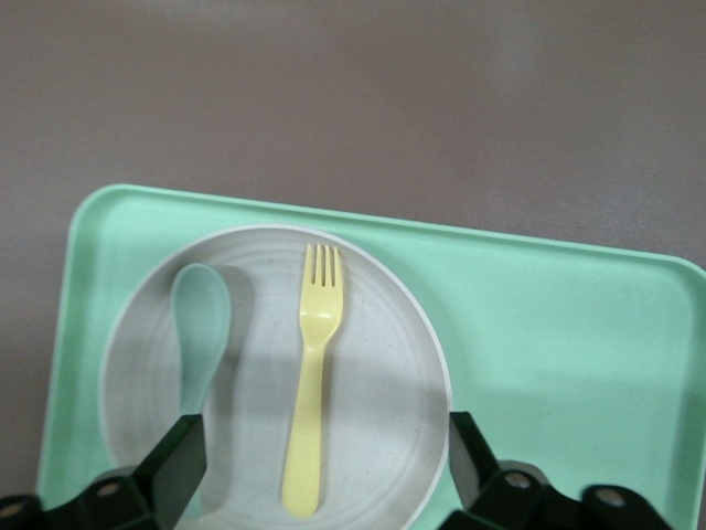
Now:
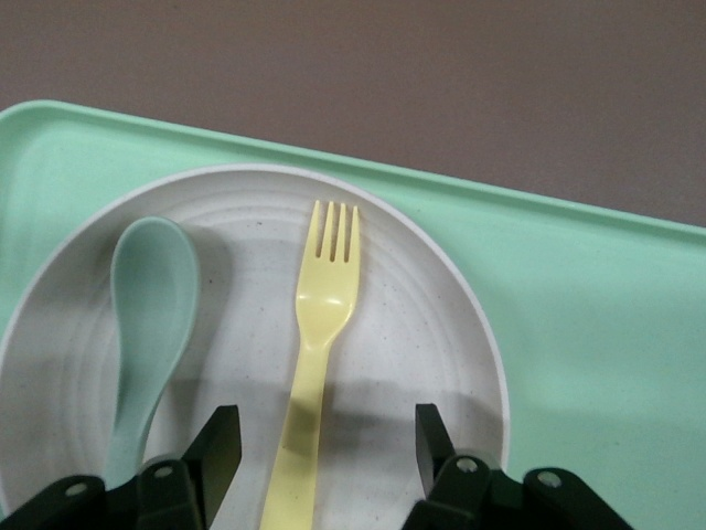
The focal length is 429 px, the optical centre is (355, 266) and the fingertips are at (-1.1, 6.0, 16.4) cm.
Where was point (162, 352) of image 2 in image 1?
[208, 355]
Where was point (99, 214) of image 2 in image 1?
[161, 264]
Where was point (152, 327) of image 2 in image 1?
[200, 339]
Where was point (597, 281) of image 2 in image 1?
[526, 289]
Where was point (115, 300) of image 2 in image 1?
[175, 321]
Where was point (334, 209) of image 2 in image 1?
[321, 249]
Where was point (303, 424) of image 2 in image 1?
[308, 406]
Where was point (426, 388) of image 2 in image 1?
[397, 375]
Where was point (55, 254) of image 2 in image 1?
[134, 292]
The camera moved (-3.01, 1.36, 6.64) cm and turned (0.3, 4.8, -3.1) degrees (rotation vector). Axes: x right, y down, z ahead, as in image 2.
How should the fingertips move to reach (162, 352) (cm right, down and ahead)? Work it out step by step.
Match in image 1: (208, 355)
Lens distortion: small
Without the rotation = (208, 355) rotated by (-0.3, -4.8, 3.1) degrees = (161, 351)
Parallax in x = 161 - 162 = -1 px, too small to triangulate
Estimated depth ≈ 17.5 cm
Right of the camera = (x - centre x) × depth / focal length = (162 - 355) × 17.5 / 429 = -7.9 cm
Down from the camera = (y - centre y) × depth / focal length = (352 - 266) × 17.5 / 429 = 3.5 cm
Offset = (right, down, depth) - fingertips = (-7.9, 3.5, 17.5) - (-1.1, 6.0, 16.4) = (-6.8, -2.5, 1.1) cm
Between the fingers? no
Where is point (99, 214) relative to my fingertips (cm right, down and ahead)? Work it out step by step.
Match in image 1: (161, 264)
Lens distortion: small
Without the rotation = (161, 264) rotated by (-0.3, -4.8, 3.1) degrees = (116, 254)
Parallax in y = 254 - 214 = 40 px
Pixels from centre = 254 - 266 = -12 px
Depth = (focal length × move down - pixels from centre × move ahead) / parallax = (429 × 1.36 - (-12) × 6.64) / 40 = (583.44 - (-79.68)) / 40 = 663.12 / 40 = 16.6 cm
Right of the camera = (x - centre x) × depth / focal length = (99 - 355) × 16.6 / 429 = -9.9 cm
Down from the camera = (y - centre y) × depth / focal length = (214 - 266) × 16.6 / 429 = -2.0 cm
Offset = (right, down, depth) - fingertips = (-9.9, -2.0, 16.6) - (-1.1, 6.0, 16.4) = (-8.8, -8.0, 0.2) cm
Between the fingers? no
